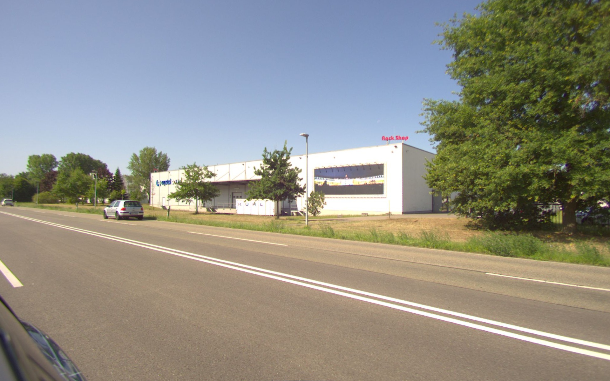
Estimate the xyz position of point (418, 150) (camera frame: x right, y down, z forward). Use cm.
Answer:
(1588, -503, 4267)

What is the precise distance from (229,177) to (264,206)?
55.7 ft

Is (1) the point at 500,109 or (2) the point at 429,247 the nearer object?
(2) the point at 429,247

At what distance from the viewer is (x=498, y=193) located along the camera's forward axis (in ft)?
41.5

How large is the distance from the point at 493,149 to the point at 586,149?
9.58 feet

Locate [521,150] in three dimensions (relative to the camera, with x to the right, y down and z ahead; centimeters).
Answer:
(897, -155, 1284)

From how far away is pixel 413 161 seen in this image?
4139 cm

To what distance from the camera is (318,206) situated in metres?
41.3

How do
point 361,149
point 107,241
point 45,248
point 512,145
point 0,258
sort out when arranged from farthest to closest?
point 361,149 → point 512,145 → point 107,241 → point 45,248 → point 0,258

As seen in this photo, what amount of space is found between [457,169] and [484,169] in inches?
91.6

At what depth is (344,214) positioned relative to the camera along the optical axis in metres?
43.9

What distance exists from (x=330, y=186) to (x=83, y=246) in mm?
37720

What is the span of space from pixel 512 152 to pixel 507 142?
70 cm

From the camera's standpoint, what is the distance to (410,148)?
4094 centimetres

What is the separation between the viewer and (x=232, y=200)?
2421 inches

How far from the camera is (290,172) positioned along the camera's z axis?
1080 inches

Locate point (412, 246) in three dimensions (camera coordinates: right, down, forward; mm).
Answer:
(3794, 1861, 10707)

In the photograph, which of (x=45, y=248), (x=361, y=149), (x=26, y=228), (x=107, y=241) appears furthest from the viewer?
(x=361, y=149)

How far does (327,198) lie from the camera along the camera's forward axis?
45947 mm

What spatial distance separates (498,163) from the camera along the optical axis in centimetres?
1250

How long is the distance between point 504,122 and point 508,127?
1.20 ft

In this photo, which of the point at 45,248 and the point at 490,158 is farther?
the point at 490,158
